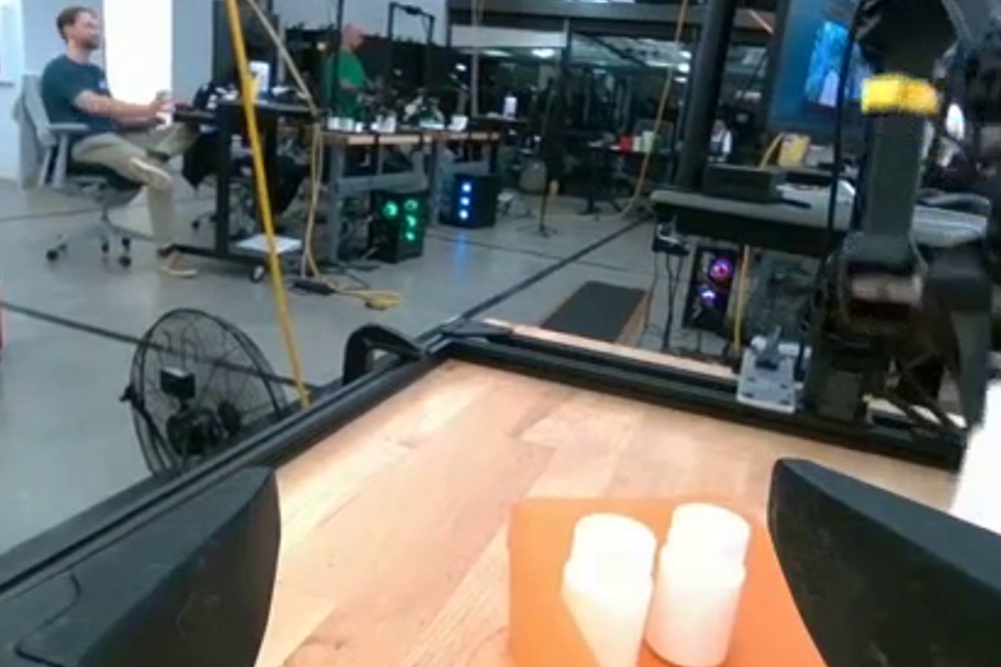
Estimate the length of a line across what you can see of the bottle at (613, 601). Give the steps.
Real span ≈ 3.8 cm
Edges: (563, 592), (647, 607)
Span in the image = √((647 - 563)² + (607 - 592)²) = 85 px
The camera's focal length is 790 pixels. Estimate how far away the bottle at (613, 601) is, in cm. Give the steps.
Depth = focal length · real span / span in the image = 790 · 3.8 / 85 = 35.3 cm
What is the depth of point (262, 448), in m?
0.546
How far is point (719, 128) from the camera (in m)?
1.350
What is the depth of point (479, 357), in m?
0.808
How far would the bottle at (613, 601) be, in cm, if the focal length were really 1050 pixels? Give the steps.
Depth = focal length · real span / span in the image = 1050 · 3.8 / 85 = 46.9 cm
